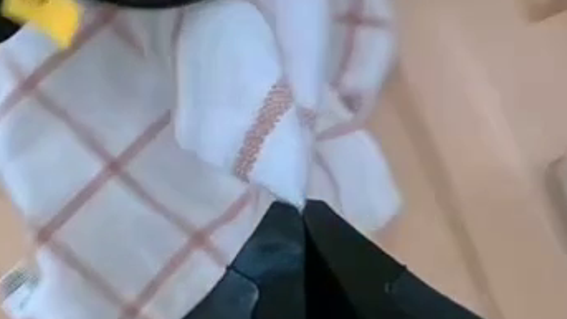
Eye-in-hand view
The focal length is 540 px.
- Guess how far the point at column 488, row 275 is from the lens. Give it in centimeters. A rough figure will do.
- Roughly 30 centimeters from the viewpoint.
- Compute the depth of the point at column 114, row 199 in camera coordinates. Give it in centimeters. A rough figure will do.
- Roughly 30 centimeters from the viewpoint.
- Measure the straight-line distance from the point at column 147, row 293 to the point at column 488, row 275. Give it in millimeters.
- Approximately 186 millimeters.
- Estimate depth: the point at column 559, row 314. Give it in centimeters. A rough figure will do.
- 30 centimeters.
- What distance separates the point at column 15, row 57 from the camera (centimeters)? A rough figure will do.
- About 29 centimeters.
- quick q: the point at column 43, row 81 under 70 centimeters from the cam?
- Yes
